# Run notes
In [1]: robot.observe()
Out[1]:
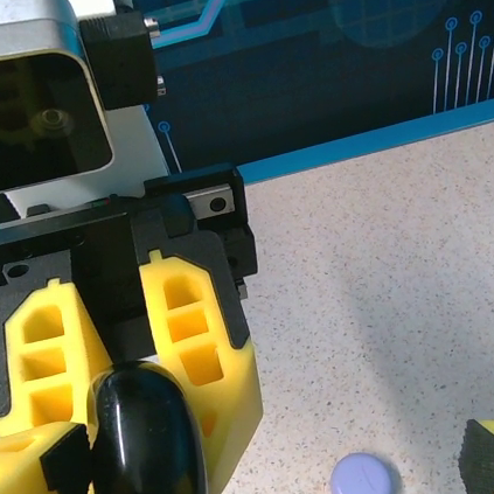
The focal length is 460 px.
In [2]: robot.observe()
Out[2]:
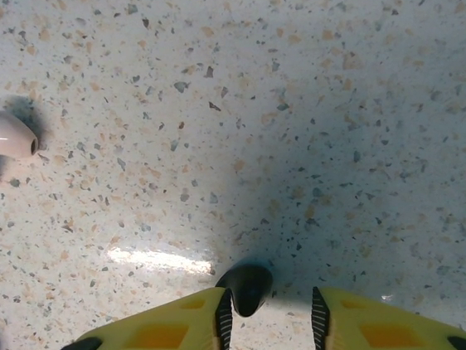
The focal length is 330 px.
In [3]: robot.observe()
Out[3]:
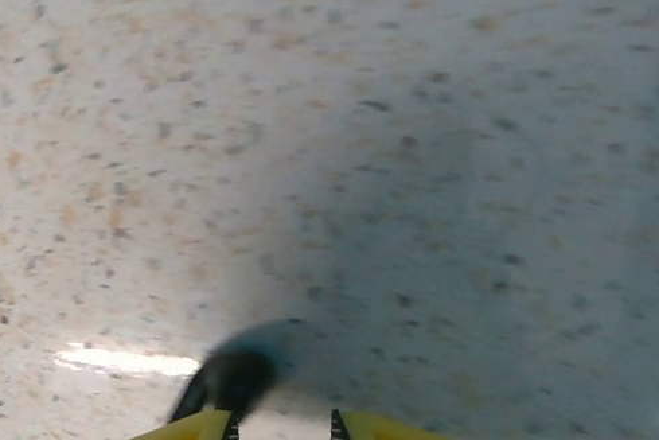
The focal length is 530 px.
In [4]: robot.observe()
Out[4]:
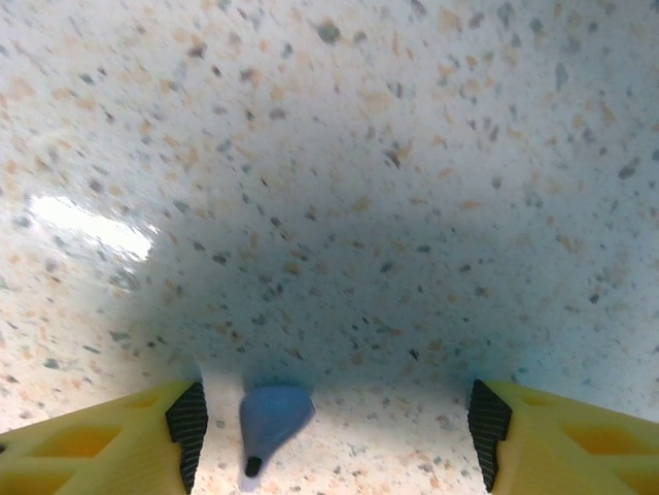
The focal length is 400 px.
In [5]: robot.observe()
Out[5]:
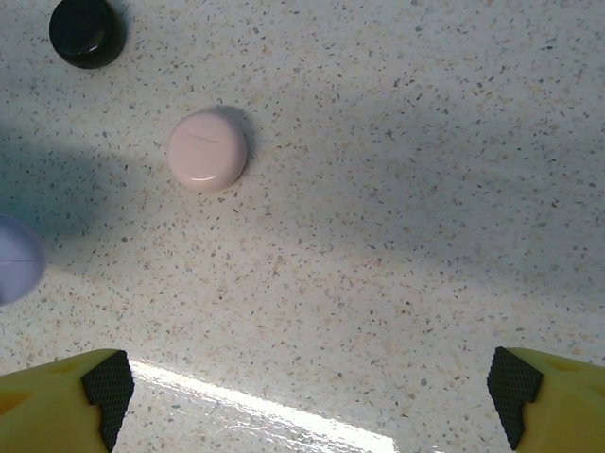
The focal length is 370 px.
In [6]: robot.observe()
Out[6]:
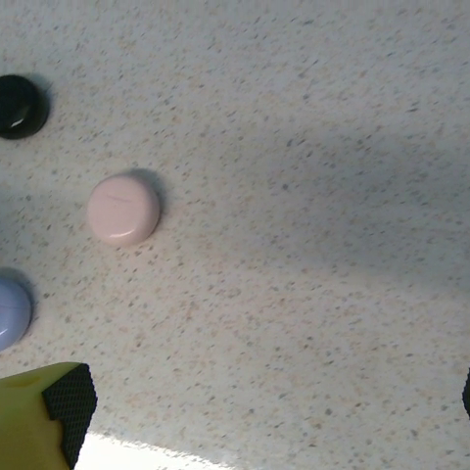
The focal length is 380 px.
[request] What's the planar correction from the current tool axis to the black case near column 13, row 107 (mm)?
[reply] 191 mm left; 36 mm up
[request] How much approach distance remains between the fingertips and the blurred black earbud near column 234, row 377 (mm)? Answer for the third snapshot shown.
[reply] 17 mm
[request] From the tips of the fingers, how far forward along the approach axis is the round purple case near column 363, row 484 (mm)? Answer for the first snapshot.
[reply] 177 mm
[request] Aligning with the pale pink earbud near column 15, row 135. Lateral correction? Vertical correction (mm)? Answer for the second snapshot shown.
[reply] 79 mm left; 41 mm up
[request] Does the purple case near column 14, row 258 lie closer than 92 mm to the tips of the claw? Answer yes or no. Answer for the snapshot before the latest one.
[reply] no
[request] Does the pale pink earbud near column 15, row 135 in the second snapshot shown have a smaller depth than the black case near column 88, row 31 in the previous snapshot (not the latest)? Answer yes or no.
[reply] yes
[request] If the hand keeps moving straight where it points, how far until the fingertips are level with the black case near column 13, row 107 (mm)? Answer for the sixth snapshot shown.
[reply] 221 mm
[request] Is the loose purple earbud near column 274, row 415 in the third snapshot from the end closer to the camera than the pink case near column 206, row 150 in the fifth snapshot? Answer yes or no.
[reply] yes
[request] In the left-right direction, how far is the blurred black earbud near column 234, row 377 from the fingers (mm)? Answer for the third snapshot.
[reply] 10 mm left
